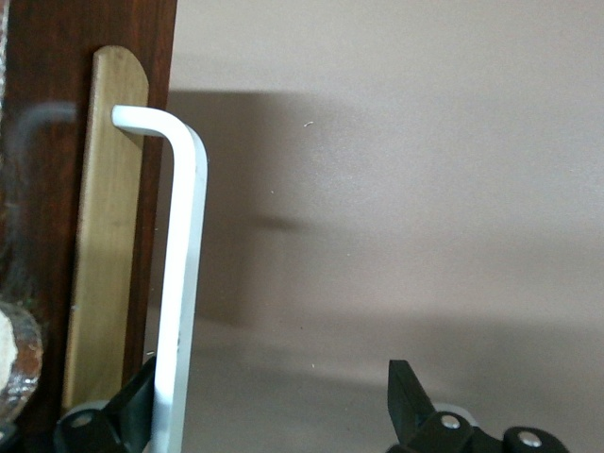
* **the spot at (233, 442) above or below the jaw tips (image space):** below
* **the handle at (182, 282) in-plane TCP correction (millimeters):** 30 to the left / 49 up
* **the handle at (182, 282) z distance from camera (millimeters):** 120
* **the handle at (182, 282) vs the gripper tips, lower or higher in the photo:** higher
